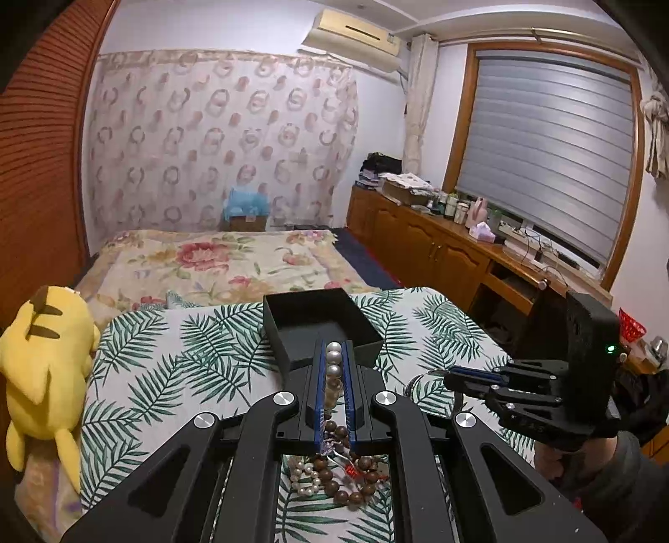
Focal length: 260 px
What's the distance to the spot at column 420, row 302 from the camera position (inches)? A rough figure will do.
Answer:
21 in
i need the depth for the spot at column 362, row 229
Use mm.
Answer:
2285 mm
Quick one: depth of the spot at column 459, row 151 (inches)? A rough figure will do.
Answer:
68 in
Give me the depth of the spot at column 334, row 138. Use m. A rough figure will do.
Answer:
2.00 m
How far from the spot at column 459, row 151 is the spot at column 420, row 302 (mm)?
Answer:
1848 mm
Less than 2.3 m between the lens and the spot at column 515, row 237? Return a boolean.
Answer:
True
